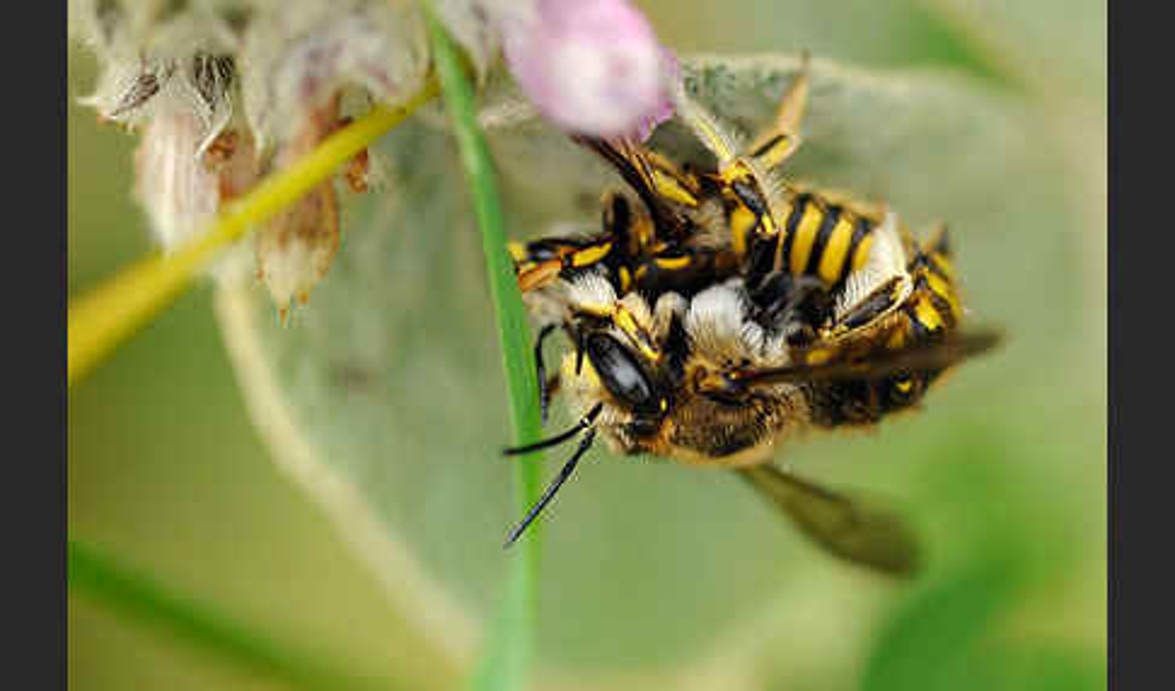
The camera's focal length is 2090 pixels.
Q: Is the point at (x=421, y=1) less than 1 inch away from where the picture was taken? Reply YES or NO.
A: NO
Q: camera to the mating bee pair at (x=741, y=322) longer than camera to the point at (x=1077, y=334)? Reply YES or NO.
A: NO
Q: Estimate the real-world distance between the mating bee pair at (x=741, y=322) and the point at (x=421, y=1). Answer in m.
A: 0.016 metres
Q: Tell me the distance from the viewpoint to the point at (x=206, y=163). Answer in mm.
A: 64 millimetres
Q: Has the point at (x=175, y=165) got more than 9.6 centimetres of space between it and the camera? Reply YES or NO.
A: NO
